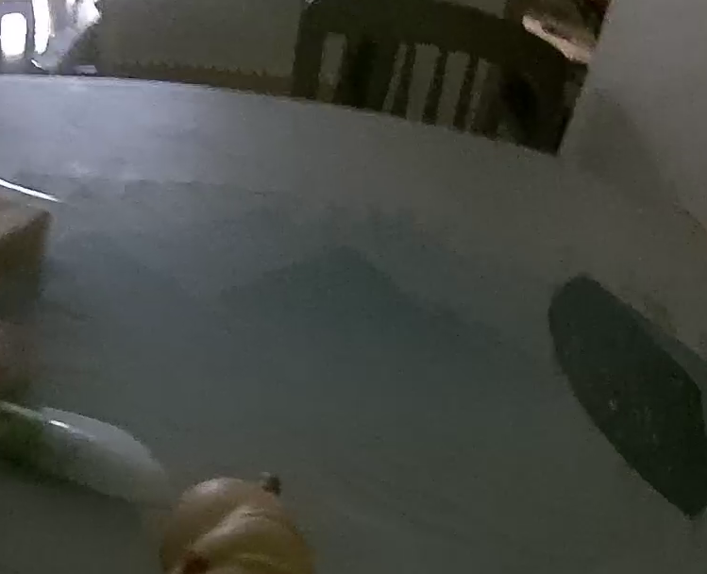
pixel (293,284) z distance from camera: 356mm
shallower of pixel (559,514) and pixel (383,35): pixel (559,514)
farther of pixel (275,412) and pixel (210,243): pixel (210,243)
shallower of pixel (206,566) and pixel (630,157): pixel (206,566)
